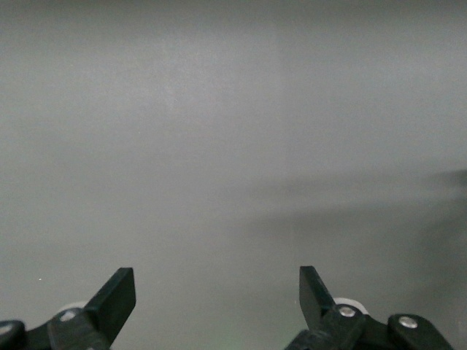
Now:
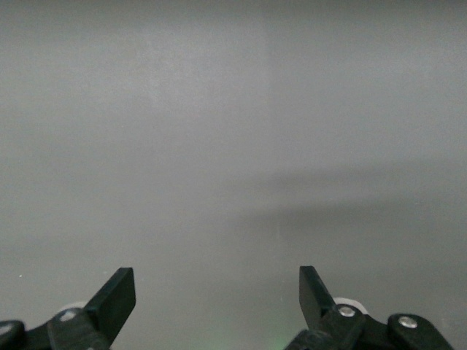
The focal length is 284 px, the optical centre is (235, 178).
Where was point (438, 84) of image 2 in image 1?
[449, 87]
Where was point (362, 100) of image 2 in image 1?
[373, 104]
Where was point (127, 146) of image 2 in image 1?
[143, 151]
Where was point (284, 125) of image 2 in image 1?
[297, 130]
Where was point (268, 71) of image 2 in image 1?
[280, 77]
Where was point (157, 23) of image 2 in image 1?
[173, 33]
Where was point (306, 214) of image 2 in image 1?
[319, 217]
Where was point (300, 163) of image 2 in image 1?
[313, 167]
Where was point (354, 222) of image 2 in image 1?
[367, 224]
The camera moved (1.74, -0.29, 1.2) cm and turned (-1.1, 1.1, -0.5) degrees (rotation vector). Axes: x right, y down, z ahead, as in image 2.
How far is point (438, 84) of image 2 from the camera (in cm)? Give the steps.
Same point in image 1: (449, 87)
Lens distortion: small
With the camera's turn undone = (449, 87) rotated by (1.1, -1.1, 0.5) degrees = (443, 84)
Disparity in x = 443 - 438 = 5 px, too small to triangulate
Estimated depth ≈ 51.8 cm
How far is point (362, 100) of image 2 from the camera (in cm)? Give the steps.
Same point in image 1: (373, 104)
Lens distortion: small
With the camera's turn undone = (373, 104) rotated by (1.1, -1.1, 0.5) degrees = (368, 100)
Disparity in x = 368 - 362 = 6 px, too small to triangulate
Estimated depth ≈ 52.6 cm
